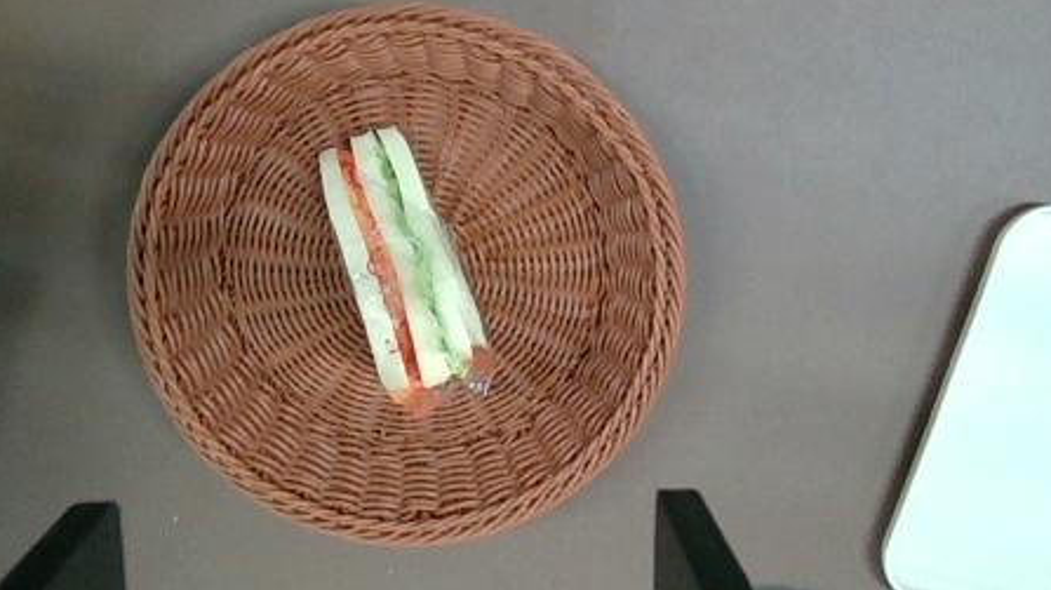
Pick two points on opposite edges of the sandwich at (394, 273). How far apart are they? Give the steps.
True span: about 5.1 cm
Edges: (354, 287), (455, 254)
Apparent span = sqrt((455 - 354)^2 + (287 - 254)^2) = 106 px
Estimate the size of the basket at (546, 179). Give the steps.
True span: about 29.1 cm
Edges: (130, 275), (683, 275)
Apparent span = 683 - 130 = 553 px
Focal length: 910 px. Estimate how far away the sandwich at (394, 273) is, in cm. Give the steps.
Depth = focal length * true span / apparent span = 910 * 5.1 / 106 = 43.8 cm
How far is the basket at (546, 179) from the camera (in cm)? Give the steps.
Depth = focal length * true span / apparent span = 910 * 29.1 / 553 = 47.9 cm
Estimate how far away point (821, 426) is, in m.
0.565
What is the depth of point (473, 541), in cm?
56.2
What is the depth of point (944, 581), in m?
0.580
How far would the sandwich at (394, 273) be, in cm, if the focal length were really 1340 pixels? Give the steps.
Depth = focal length * true span / apparent span = 1340 * 5.1 / 106 = 64.5 cm
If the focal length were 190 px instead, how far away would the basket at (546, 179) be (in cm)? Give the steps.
Depth = focal length * true span / apparent span = 190 * 29.1 / 553 = 10.0 cm
